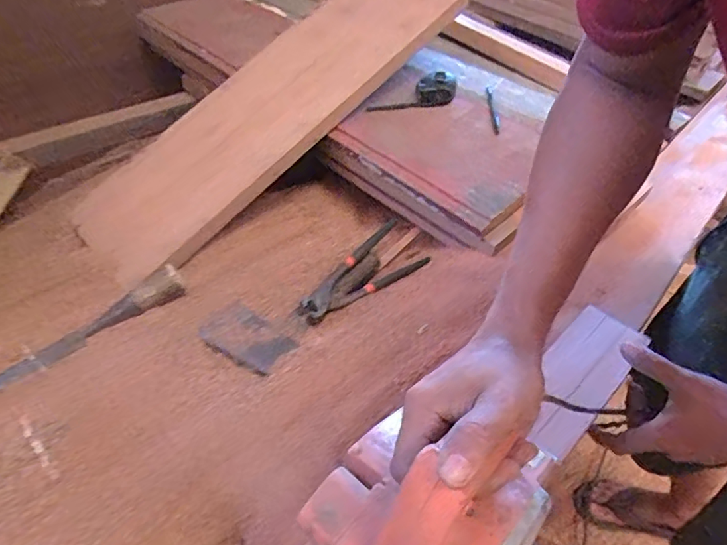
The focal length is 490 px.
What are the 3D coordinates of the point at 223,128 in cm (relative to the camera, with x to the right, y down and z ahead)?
(-22.8, -23.4, 80.4)

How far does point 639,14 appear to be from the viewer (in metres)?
0.33

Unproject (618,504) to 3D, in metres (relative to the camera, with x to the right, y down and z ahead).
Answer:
(0.564, 0.514, 1.094)

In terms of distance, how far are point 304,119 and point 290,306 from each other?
0.32 m

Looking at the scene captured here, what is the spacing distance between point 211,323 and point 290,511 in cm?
23.8

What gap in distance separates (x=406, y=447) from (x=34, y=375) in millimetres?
479

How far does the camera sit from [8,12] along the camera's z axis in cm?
83.3

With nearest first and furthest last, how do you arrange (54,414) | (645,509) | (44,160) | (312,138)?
(54,414)
(312,138)
(44,160)
(645,509)

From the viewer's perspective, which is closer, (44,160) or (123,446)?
(123,446)

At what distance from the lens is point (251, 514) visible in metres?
0.47

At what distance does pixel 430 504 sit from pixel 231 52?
3.816 ft

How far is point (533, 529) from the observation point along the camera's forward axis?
31.7 centimetres

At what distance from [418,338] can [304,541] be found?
0.763 feet

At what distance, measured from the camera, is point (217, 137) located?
0.80 meters

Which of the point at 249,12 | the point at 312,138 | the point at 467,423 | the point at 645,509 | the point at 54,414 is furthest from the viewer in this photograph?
the point at 249,12

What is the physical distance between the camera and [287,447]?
0.48 metres

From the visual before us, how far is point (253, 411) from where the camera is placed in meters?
0.50

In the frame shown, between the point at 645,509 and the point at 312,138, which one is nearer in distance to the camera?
the point at 312,138

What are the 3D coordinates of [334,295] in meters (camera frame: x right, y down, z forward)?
(-0.036, 0.028, 0.617)

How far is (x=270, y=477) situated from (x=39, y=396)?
264 mm

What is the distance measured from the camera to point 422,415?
0.975 ft

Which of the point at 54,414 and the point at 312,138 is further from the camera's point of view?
the point at 312,138

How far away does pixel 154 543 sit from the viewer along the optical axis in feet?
1.48
